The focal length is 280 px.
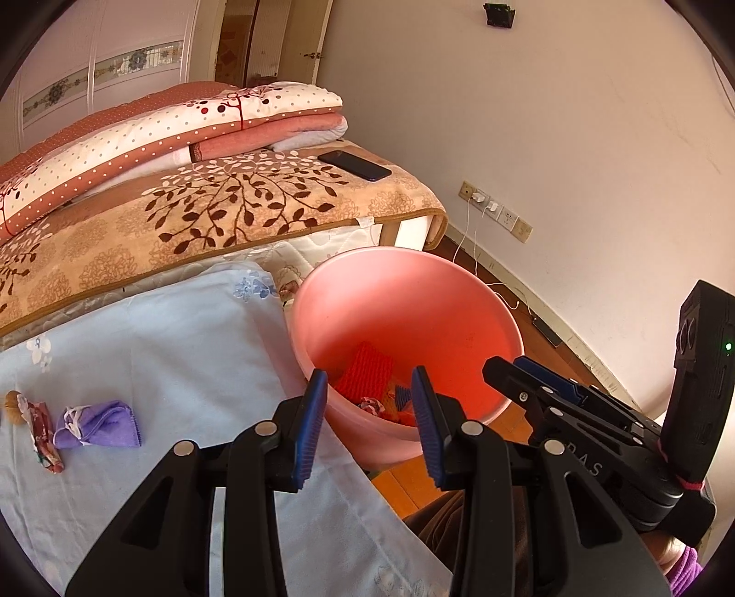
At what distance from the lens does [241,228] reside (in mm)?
372

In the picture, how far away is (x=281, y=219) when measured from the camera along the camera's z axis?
1.325ft

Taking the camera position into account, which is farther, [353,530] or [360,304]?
[360,304]

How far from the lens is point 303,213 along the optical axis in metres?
0.420

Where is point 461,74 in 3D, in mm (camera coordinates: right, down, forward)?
(461, -1136, 1005)

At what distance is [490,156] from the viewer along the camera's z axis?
1.096 metres

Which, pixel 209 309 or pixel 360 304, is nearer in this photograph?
pixel 209 309

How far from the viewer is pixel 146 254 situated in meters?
0.297

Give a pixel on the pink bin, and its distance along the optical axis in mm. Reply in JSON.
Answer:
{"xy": [403, 322], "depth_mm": 378}

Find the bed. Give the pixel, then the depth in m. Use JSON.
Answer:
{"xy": [206, 220], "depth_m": 0.350}

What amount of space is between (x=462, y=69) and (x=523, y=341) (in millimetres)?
1318

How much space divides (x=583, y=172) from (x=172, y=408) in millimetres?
1318

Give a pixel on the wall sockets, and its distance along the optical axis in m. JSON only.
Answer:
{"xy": [495, 214], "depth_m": 1.189}

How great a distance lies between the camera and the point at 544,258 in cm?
105.9

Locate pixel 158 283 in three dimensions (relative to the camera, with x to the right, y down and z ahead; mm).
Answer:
(-302, -28, 324)

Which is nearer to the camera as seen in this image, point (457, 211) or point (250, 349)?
point (250, 349)

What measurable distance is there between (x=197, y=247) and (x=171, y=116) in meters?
0.310

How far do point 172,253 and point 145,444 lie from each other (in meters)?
0.265

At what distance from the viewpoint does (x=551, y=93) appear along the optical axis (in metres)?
0.732

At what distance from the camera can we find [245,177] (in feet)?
1.412
